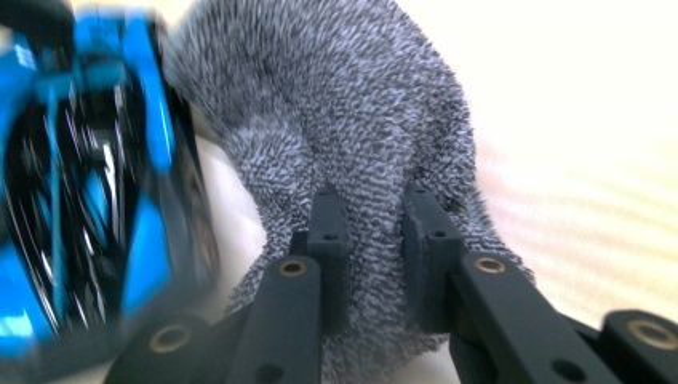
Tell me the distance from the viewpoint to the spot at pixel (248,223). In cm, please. Approximately 12.9 cm
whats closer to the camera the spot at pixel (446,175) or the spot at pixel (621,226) The spot at pixel (446,175)
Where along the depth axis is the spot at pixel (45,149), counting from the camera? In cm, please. Approximately 10.6 cm
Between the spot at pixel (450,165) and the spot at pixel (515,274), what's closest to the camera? The spot at pixel (515,274)
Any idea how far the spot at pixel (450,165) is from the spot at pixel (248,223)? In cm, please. Approximately 7.6 cm
